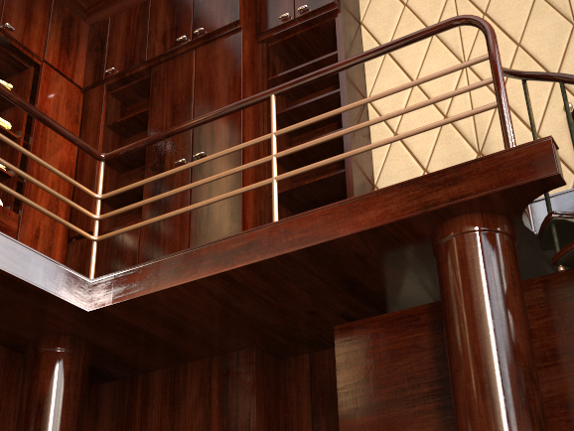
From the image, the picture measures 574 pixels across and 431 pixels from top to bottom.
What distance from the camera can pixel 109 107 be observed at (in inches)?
226

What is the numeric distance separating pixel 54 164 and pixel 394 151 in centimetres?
208

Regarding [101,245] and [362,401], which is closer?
[362,401]

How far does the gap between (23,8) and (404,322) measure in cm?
329

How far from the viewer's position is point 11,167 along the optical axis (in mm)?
3942

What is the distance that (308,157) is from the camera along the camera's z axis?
5039mm

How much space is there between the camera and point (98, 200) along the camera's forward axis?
443 centimetres

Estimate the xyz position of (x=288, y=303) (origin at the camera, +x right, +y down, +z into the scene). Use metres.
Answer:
(0.01, 0.40, 4.03)

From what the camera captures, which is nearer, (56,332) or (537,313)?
(537,313)

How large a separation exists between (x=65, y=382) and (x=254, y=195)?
4.63 feet

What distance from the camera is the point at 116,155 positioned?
450cm

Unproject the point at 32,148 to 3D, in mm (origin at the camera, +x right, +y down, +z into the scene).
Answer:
(-1515, -399, 5223)

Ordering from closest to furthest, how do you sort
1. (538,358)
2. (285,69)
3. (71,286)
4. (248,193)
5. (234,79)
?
(538,358) < (71,286) < (248,193) < (234,79) < (285,69)

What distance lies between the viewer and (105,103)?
5.67 metres

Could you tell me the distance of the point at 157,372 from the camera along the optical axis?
4.75 m

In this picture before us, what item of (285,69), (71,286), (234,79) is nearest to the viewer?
(71,286)

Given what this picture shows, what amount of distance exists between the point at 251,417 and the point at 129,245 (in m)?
1.29

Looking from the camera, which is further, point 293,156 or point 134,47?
point 134,47

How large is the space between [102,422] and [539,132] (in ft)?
9.12

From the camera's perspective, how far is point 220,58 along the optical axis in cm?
528

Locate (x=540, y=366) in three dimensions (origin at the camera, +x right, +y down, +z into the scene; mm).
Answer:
(963, 575, 3354)

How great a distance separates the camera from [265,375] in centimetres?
449

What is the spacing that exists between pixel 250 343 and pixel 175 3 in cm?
241
